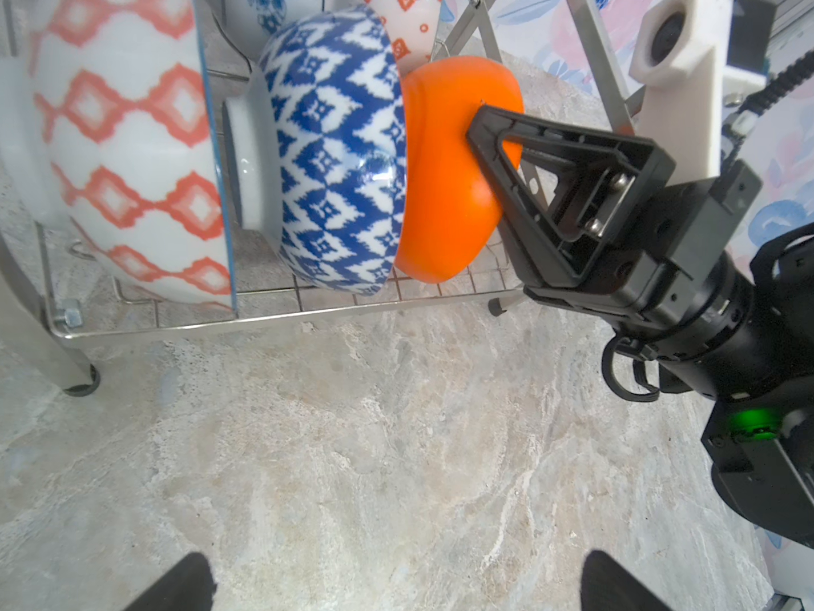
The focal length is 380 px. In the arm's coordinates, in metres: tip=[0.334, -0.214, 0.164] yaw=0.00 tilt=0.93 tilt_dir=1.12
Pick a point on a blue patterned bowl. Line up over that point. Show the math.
Blue patterned bowl: pixel (337, 155)
Going straight down, the gripper lands at: (265, 524)
Gap right in the picture ≈ -0.018 m (as if seen from straight overhead; perspective puts the point's pixel right of the landing spot)
Gap up in the picture ≈ 0.122 m
Picture right, in the arm's axes = (cos(yaw), sin(yaw)) = (cos(0.00), sin(0.00)) = (1.000, 0.000)
Picture up, in the arm's axes = (-sin(yaw), cos(yaw)) = (0.000, 1.000)
Move = gap right × picture right + gap up × picture up = -0.018 × (1.000, 0.000) + 0.122 × (0.000, 1.000) = (-0.018, 0.122) m
Target = tip + move = (0.334, -0.214) + (-0.018, 0.122) = (0.316, -0.092) m
Distance to move = √((-0.018)² + 0.122²) = 0.123 m
Lined up before the move (within 0.02 m)? 0.123 ≥ 0.02, so no
